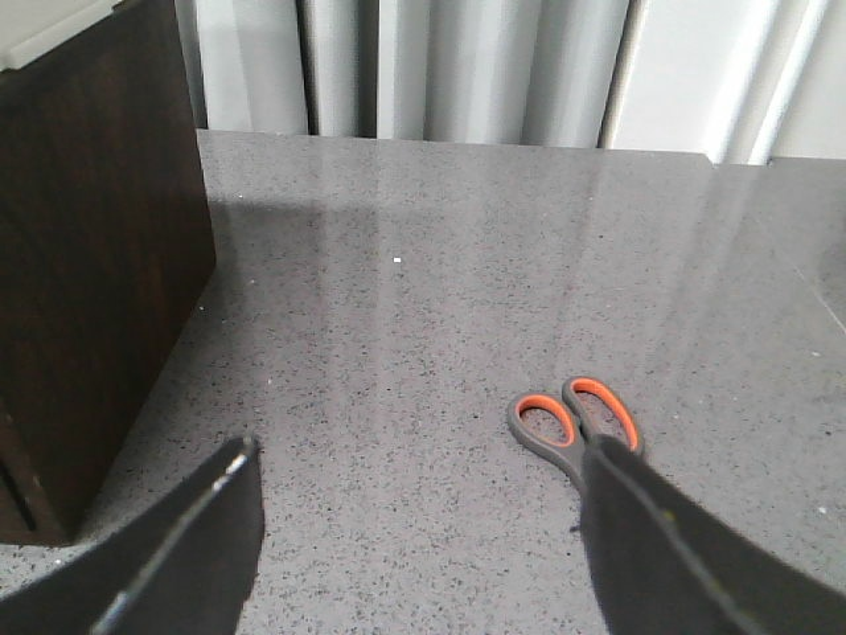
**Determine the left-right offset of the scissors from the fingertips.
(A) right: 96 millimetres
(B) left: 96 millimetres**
A

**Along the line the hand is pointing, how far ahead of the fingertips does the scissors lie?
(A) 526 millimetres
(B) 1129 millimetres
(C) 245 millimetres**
C

